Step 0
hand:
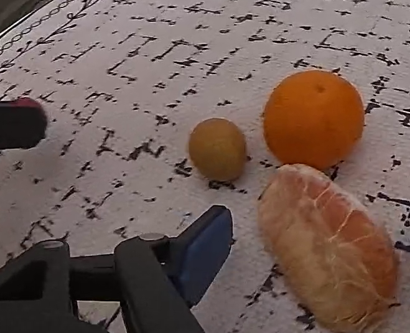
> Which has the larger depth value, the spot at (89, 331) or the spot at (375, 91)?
The spot at (375, 91)
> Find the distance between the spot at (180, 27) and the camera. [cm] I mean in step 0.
~30.0 centimeters
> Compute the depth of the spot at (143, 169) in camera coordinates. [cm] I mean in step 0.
~21.8 centimeters
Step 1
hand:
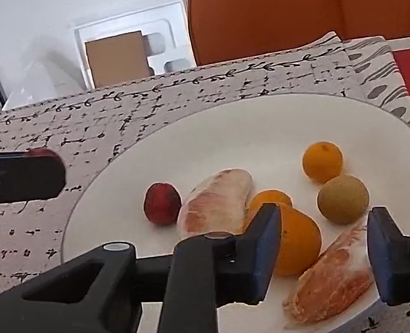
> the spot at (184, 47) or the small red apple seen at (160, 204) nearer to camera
The small red apple seen at (160, 204)
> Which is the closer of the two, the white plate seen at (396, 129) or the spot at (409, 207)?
The spot at (409, 207)
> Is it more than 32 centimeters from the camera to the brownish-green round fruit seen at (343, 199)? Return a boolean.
False
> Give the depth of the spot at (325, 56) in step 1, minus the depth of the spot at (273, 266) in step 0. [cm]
26.8 centimeters
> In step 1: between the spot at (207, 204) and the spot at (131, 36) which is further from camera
The spot at (131, 36)
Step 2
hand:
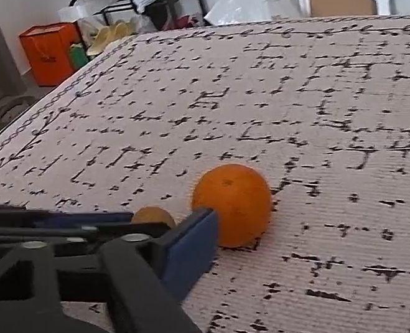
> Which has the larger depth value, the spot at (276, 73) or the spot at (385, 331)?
The spot at (276, 73)
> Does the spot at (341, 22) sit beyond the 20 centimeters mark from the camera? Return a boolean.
True
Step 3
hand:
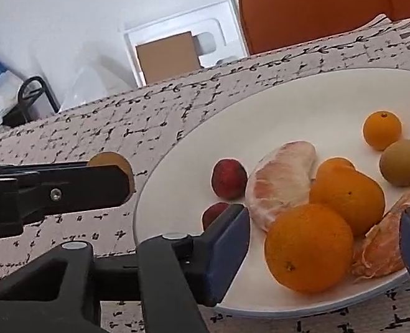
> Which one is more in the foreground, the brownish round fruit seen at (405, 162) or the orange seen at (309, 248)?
The orange
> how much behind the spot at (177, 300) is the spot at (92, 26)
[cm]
~175.2 centimeters
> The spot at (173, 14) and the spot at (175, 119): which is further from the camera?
The spot at (173, 14)
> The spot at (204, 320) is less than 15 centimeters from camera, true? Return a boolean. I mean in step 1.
True
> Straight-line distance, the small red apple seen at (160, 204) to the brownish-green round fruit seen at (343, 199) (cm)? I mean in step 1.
~10.9 centimeters
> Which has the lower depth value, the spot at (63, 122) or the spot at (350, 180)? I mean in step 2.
The spot at (350, 180)
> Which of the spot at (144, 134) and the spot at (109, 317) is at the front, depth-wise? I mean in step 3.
The spot at (109, 317)
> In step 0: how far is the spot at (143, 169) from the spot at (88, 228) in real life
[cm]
~3.9 centimeters
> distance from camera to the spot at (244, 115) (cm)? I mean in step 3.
~33.1 centimeters
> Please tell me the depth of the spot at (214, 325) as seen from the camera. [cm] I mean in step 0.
~15.7 centimeters
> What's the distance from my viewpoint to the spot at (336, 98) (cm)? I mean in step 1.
~29.0 centimeters
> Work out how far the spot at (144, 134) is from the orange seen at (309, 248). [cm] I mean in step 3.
~27.4 centimeters
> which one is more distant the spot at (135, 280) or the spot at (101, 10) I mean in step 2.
The spot at (101, 10)
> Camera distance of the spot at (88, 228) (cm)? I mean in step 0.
~20.2 centimeters
